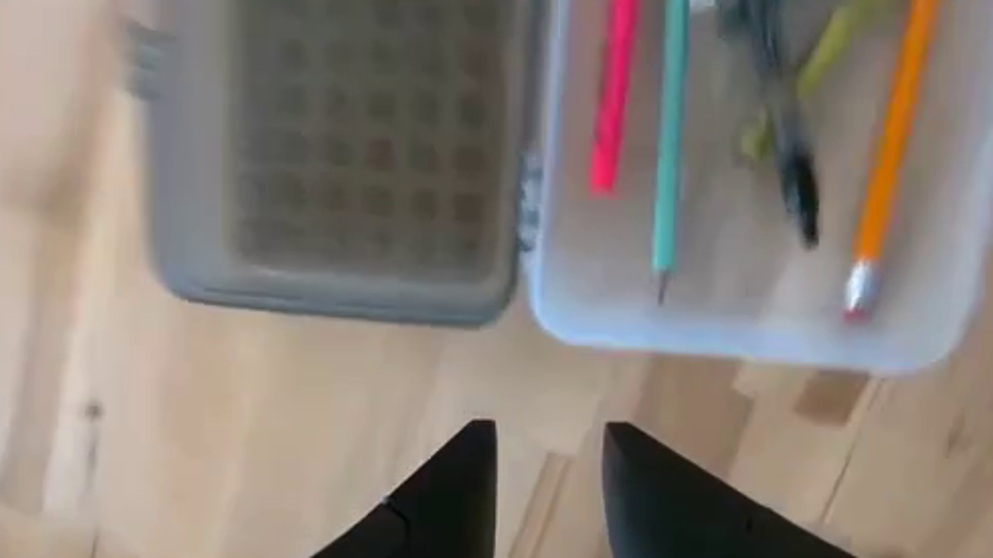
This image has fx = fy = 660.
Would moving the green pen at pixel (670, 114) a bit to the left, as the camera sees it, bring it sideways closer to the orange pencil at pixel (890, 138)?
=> No.
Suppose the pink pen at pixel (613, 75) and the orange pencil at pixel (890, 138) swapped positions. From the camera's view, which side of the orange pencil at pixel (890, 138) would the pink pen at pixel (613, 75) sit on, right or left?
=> Right.
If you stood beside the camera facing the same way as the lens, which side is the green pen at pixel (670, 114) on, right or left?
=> Right.
